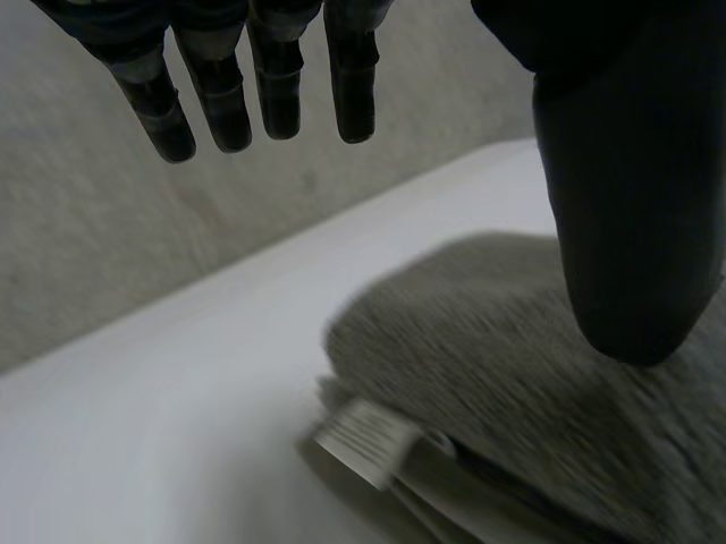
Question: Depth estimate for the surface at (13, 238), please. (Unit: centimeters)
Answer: 52.4cm.

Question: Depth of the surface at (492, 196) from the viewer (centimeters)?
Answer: 64.9cm.

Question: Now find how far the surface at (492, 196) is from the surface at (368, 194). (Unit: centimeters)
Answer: 24.3cm.

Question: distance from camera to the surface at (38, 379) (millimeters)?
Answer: 489mm.

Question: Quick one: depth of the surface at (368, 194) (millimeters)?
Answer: 808mm.

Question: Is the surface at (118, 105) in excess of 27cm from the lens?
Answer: Yes.

